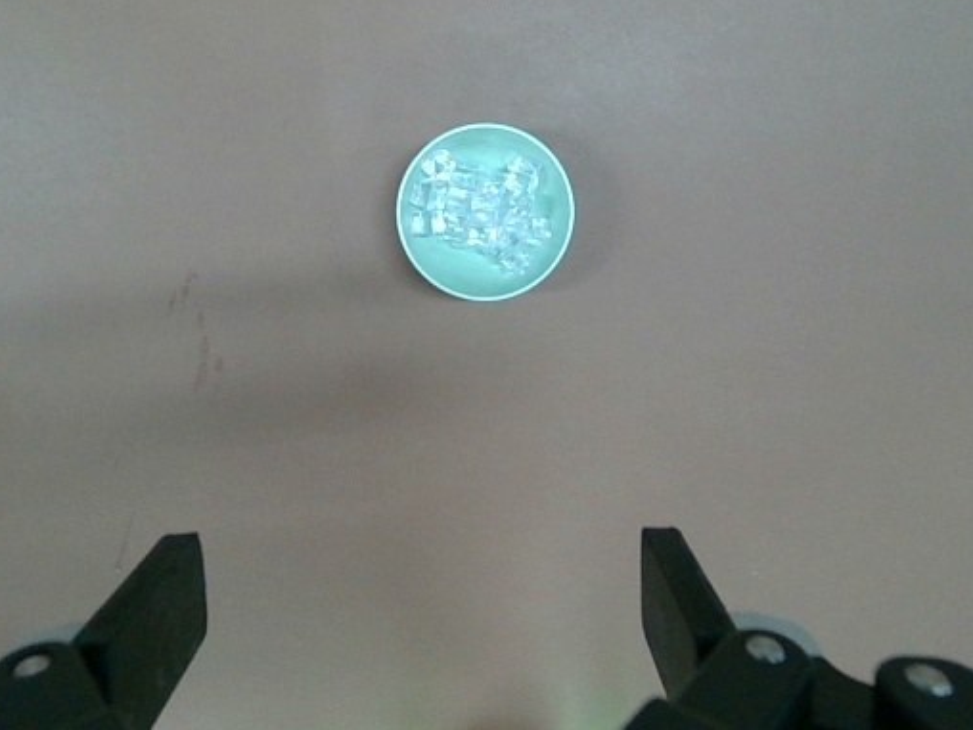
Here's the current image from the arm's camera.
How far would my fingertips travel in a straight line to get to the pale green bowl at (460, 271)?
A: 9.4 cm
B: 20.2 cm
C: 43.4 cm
C
